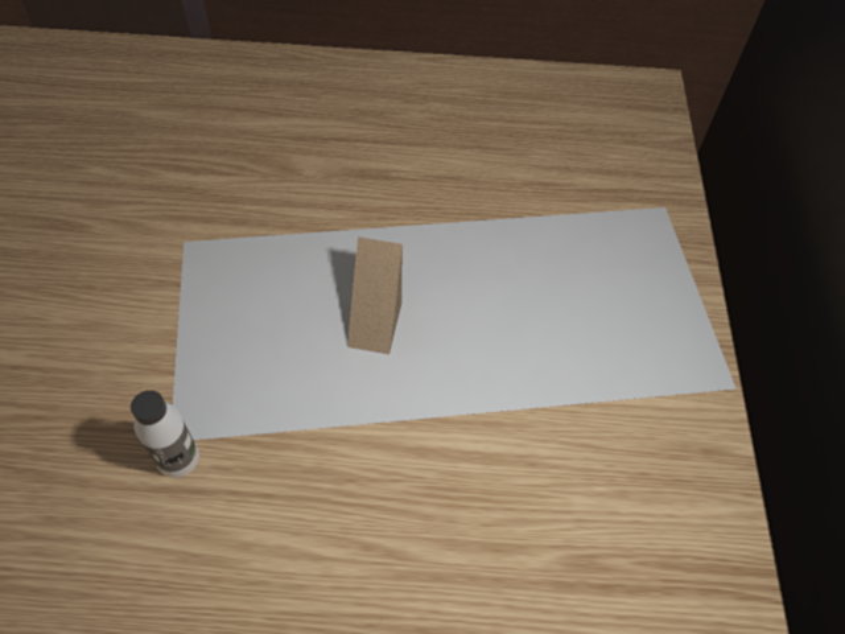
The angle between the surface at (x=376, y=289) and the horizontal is 57°.
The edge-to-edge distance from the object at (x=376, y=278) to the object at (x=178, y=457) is 20 cm.
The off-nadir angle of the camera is 34°.
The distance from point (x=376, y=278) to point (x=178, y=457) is 28 cm.
